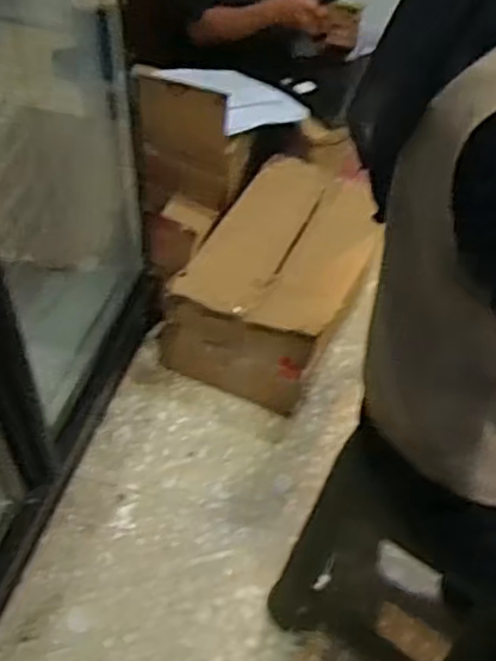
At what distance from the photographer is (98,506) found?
4.087ft

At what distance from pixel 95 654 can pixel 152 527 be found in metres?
0.224

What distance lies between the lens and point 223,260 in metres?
1.357

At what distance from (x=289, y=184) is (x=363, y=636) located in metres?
0.919

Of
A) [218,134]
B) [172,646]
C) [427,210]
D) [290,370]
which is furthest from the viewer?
[218,134]

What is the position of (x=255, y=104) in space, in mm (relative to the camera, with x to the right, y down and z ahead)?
(20, -488, 1572)

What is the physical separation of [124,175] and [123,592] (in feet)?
2.321

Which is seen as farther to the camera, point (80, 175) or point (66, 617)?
point (80, 175)

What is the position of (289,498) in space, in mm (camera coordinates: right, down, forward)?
(78, 313, 1292)

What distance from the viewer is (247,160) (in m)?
1.504

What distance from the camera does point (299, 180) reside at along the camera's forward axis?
5.083ft

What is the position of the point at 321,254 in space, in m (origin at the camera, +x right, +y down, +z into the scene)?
(0.150, -0.150, 1.430)

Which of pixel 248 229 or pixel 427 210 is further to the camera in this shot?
pixel 248 229

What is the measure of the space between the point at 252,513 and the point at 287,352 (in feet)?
0.995

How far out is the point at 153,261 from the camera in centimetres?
136.9

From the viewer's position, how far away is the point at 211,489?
1291 mm

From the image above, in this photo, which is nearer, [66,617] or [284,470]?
[66,617]

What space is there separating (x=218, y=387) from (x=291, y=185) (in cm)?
46.4

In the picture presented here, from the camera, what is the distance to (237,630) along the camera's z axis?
44.37 inches

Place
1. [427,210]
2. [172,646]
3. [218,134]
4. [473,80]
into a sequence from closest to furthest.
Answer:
[473,80] < [427,210] < [172,646] < [218,134]

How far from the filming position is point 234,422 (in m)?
1.389

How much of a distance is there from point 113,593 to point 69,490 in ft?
0.649

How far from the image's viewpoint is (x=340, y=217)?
1496mm
